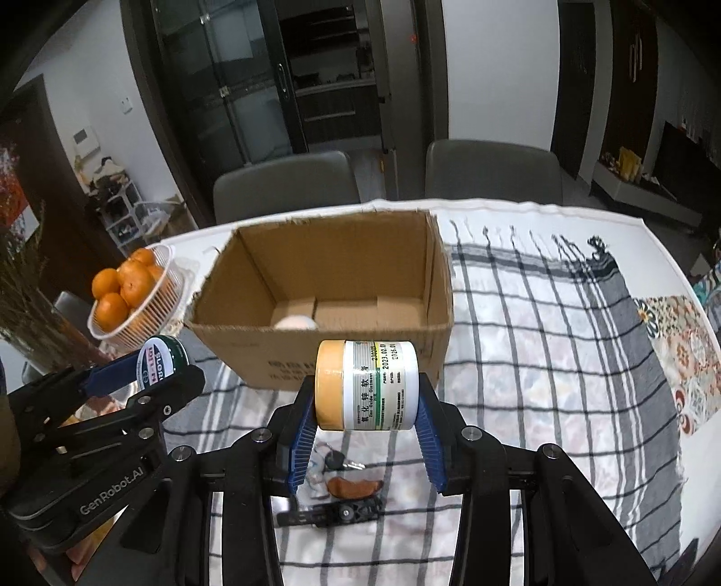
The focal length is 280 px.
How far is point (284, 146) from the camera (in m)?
1.279
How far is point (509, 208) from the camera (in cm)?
51.4
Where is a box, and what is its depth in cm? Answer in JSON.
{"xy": [345, 263], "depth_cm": 33.6}
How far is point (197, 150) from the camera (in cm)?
122.5
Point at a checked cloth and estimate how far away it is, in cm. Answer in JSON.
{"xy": [540, 342], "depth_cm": 32.1}
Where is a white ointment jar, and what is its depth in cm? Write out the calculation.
Pixel: (367, 385)
Opposite edges: (315, 385), (419, 386)
Size in pixels = √((419 - 315)² + (386 - 385)²) = 104 px
Real size ≈ 3.9 cm
Depth = focal length × real size / size in pixels = 280 × 3.9 / 104 = 10.5 cm
